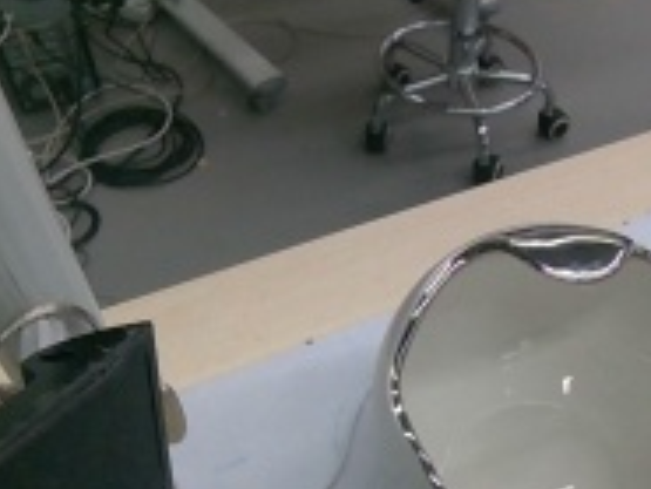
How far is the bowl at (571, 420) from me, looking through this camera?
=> 307 millimeters.
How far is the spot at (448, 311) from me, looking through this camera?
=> 272 millimeters.
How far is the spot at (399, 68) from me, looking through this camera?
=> 1613 millimeters.
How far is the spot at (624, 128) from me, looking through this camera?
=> 1560 millimeters.
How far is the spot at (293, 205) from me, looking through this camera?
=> 1421 millimeters.
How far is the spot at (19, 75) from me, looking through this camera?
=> 1557 millimeters.
